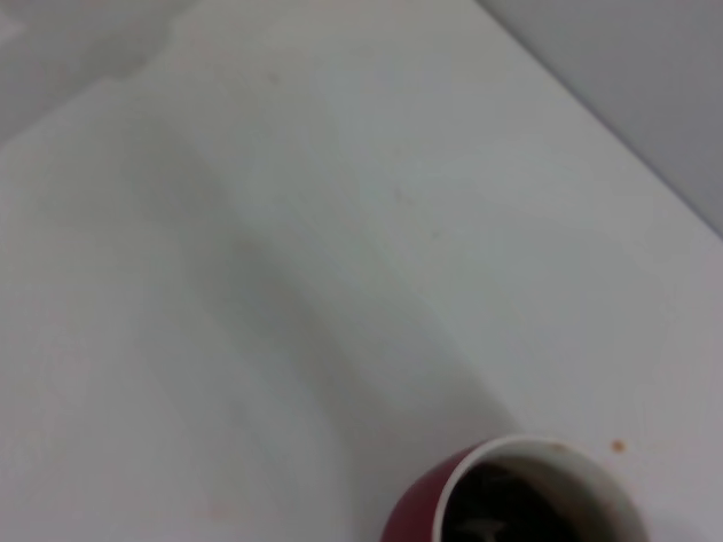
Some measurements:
| depth gap point x=461, y=140 vs point x=669, y=423 | 3.0 in |
| distance point x=461, y=140 to point x=700, y=408 | 8.0 in |
| point x=476, y=190 vs point x=141, y=387 nearer | Point x=141, y=387 |
| point x=182, y=304 camera range | 13.6 in |
| point x=313, y=266 to point x=182, y=304 dist | 2.7 in |
| camera-to-point x=313, y=266 distance | 14.5 in |
